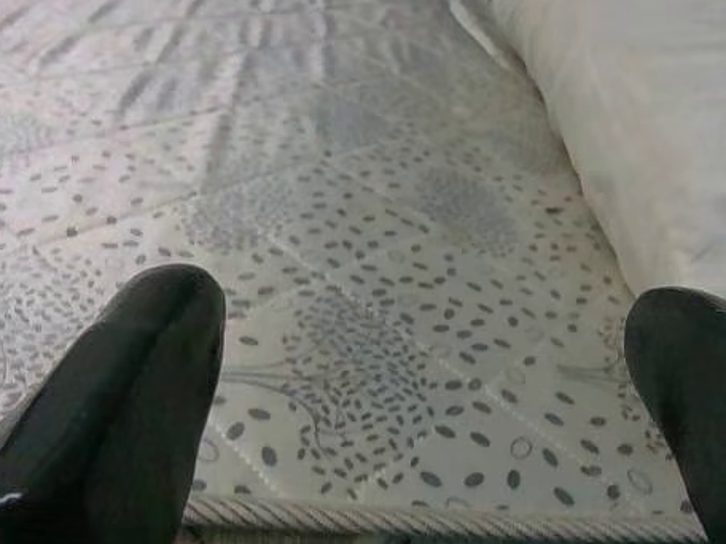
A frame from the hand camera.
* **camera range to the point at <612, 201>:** 36.2cm
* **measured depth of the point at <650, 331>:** 9.6cm
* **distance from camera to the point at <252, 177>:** 41.7cm
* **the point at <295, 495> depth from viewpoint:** 23.7cm
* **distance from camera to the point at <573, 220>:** 44.4cm
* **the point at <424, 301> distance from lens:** 33.6cm
